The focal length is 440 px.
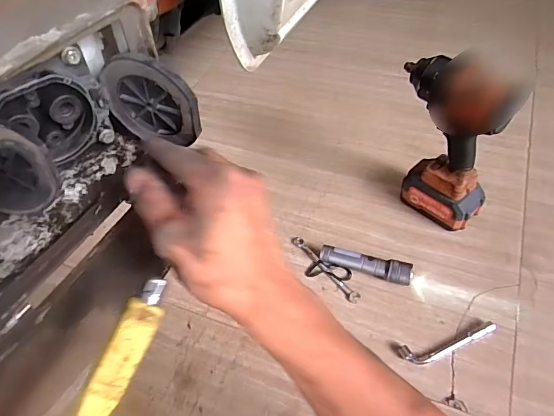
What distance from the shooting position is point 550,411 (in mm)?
563

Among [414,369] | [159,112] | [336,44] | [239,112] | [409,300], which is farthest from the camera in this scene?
[336,44]

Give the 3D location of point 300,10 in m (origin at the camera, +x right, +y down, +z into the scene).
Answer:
(0.031, -0.256, 0.565)

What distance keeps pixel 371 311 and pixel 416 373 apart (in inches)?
4.23

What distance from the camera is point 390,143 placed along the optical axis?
2.928ft

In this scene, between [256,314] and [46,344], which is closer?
[256,314]

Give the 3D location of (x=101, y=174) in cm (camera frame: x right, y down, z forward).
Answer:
(-14.0, -2.7, 34.8)

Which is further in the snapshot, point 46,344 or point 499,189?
point 499,189

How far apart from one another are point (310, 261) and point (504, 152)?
0.426 m

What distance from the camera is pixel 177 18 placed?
29.54 inches

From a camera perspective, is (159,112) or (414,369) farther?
(414,369)

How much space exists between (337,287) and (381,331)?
0.098m

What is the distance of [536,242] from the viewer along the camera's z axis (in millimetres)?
698

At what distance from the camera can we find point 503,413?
0.563m

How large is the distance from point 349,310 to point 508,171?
40.9 centimetres

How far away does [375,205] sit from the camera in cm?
80.6

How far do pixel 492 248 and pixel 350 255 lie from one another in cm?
23.6

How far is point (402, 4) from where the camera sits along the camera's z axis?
4.337 feet

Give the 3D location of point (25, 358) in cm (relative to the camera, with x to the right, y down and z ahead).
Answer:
(-16.6, 9.9, 28.7)

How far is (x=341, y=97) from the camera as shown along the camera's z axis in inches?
39.50

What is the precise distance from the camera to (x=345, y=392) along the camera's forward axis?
0.800ft

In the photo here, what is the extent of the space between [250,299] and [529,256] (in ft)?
1.984

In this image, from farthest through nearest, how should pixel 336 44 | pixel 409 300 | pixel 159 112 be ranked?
pixel 336 44 → pixel 409 300 → pixel 159 112
